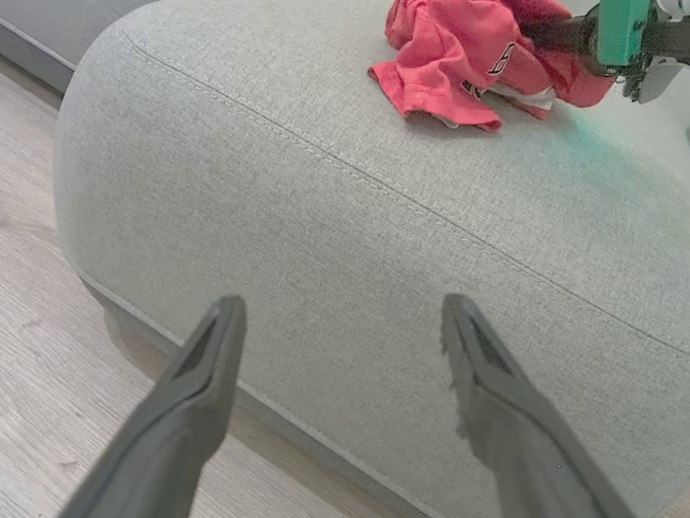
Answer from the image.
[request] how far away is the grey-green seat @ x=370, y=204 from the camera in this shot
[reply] 0.313 m
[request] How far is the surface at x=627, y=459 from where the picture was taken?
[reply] 0.315 m
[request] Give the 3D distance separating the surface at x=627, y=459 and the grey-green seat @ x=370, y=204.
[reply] 0.235 m
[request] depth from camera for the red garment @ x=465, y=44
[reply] 0.337 m
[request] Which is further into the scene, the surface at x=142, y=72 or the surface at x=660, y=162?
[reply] the surface at x=660, y=162
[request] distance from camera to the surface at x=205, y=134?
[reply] 0.334 m
